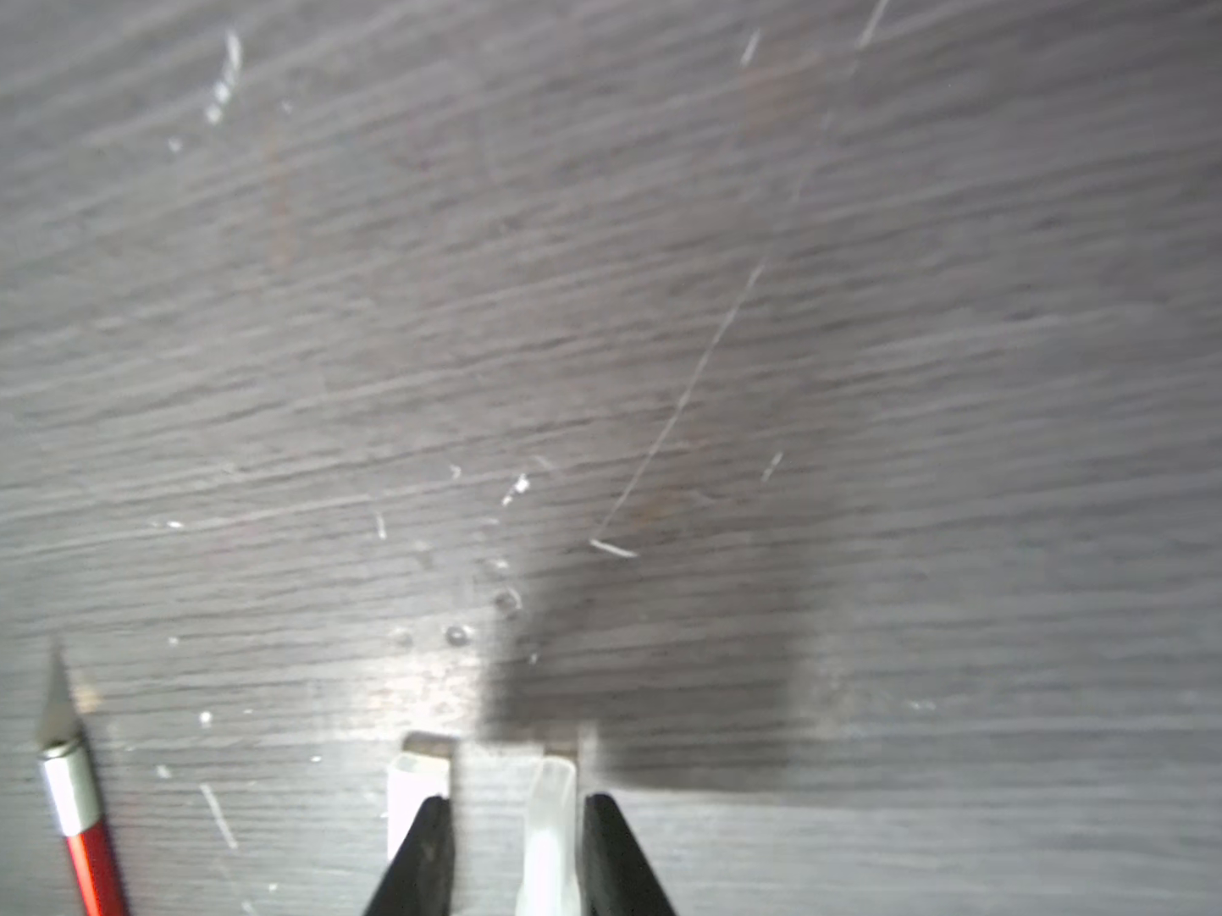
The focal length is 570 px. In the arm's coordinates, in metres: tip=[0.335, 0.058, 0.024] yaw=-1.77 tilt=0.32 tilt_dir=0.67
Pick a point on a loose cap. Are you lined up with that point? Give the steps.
Loose cap: pixel (545, 864)
Spot straight below the gripper: (550, 769)
Gap right in the picture ≈ 0.000 m
Gap up in the picture ≈ -0.019 m
Picture right, in the arm's axes = (cos(yaw), sin(yaw)) = (cos(-1.77), sin(-1.77)) = (-0.198, -0.980)
Picture up, in the arm's axes = (-sin(yaw), cos(yaw)) = (0.980, -0.198)
Move = gap right · picture right + gap up · picture up = 0.000 · (-0.198, -0.980) + (-0.019) · (0.980, -0.198) = (-0.019, 0.004) m
Goal = tip + move = (0.335, 0.058) + (-0.019, 0.004) = (0.316, 0.062) m
Length of the move = √((-0.019)² + 0.004²) = 0.019 m
Lined up (within 0.02 m)? 0.019 < 0.02, so yes
